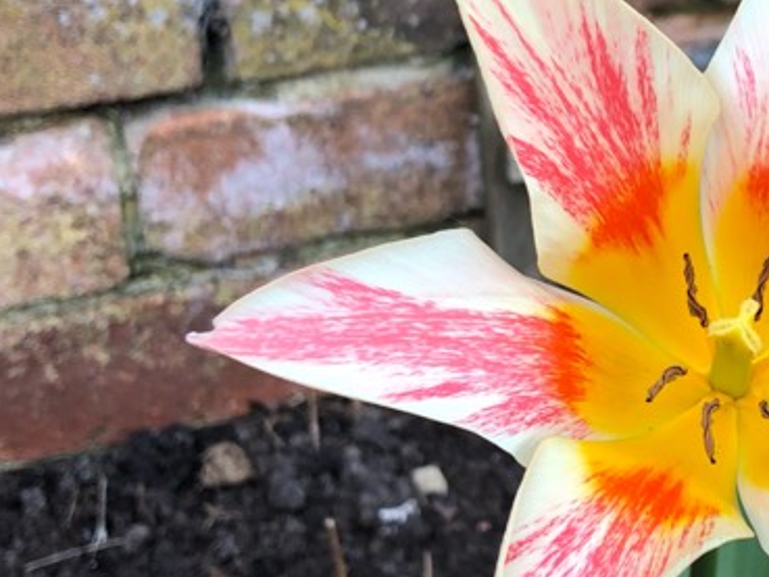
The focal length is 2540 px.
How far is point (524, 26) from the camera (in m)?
0.323
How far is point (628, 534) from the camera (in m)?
0.317
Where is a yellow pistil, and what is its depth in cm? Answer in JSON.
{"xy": [734, 350], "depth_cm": 35.1}
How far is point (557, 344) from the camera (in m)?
0.340
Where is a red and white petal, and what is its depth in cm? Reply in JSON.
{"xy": [449, 342], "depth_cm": 32.2}
